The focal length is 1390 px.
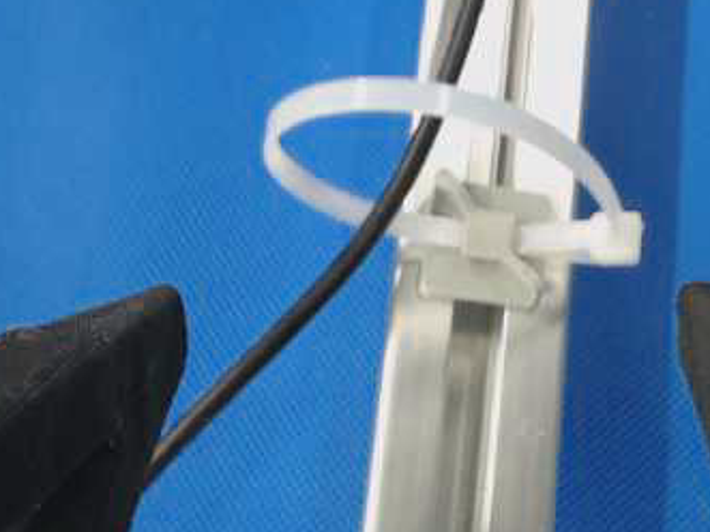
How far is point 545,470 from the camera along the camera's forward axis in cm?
21.3

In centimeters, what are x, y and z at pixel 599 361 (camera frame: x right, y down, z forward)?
(4.4, 1.7, 24.8)

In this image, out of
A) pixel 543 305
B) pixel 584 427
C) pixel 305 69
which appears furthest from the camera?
pixel 305 69

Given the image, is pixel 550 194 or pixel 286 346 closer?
pixel 550 194

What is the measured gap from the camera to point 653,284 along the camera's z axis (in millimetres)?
254

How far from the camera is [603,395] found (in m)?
0.246

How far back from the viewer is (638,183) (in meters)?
0.261

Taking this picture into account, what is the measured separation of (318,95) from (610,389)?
0.305 feet

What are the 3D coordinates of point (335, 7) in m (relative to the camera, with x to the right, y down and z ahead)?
(-0.004, -0.051, 0.275)

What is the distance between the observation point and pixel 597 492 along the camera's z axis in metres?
0.240

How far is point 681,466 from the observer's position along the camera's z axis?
0.241m

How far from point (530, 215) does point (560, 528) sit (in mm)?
55

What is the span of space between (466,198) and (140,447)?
0.091m

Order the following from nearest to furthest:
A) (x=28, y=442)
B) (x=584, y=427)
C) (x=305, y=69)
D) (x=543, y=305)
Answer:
(x=28, y=442) → (x=543, y=305) → (x=584, y=427) → (x=305, y=69)

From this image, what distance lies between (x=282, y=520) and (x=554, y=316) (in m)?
0.059

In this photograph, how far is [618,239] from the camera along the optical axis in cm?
21.3

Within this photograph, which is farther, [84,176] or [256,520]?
[84,176]

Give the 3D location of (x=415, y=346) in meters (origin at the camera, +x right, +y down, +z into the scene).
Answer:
(0.010, 0.013, 0.221)

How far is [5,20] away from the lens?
0.275m

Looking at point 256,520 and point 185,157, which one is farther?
point 185,157

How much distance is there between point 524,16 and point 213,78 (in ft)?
0.201

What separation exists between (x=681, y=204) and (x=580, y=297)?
2.7 centimetres

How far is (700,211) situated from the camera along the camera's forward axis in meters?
0.259
